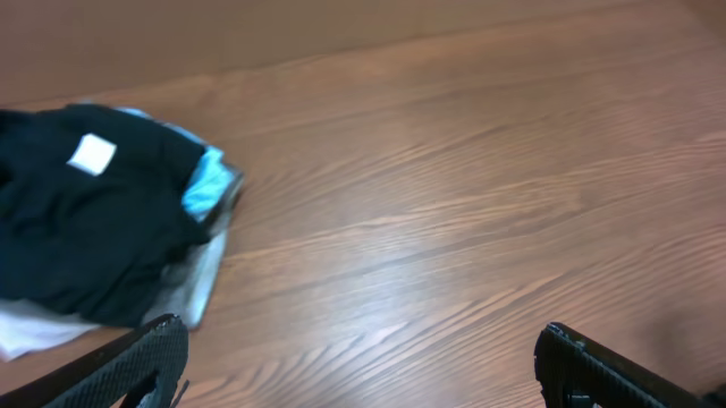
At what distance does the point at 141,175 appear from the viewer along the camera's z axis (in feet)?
1.24

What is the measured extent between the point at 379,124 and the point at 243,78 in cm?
27.2

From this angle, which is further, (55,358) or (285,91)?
(285,91)

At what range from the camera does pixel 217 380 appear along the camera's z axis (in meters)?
0.48

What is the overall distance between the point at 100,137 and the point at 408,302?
42.6 cm

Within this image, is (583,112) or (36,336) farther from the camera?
(583,112)

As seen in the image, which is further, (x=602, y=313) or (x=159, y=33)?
(x=159, y=33)

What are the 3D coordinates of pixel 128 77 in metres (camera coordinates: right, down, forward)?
(-0.420, -0.227, 0.650)

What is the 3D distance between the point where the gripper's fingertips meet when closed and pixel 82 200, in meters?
0.38

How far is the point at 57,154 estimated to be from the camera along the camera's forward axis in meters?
0.34

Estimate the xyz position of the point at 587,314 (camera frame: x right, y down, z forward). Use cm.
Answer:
(33.3, 16.4, 54.7)

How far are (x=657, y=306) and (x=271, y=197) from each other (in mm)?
622

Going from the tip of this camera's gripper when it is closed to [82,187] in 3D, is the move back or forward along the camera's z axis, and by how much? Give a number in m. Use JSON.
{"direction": "forward", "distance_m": 0.258}

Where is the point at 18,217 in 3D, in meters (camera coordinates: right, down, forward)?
(-0.317, 0.011, 0.334)

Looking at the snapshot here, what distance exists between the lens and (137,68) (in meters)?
0.64

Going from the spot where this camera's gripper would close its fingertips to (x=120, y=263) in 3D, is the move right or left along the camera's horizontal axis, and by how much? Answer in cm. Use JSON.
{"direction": "left", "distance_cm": 22.9}

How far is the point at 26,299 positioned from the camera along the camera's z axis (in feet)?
1.09

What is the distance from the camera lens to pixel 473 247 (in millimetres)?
580

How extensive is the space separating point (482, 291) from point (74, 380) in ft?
1.80

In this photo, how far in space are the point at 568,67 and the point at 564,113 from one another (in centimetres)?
13.1

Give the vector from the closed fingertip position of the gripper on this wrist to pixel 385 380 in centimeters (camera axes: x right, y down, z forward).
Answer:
(2.8, 20.0, 39.5)

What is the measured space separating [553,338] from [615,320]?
0.58 meters

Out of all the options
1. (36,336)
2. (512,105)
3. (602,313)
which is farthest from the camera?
(512,105)

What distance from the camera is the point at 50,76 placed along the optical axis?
0.61 metres

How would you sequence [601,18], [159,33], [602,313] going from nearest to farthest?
1. [602,313]
2. [159,33]
3. [601,18]

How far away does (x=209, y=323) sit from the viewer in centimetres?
50.5

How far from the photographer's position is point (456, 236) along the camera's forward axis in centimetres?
58.6
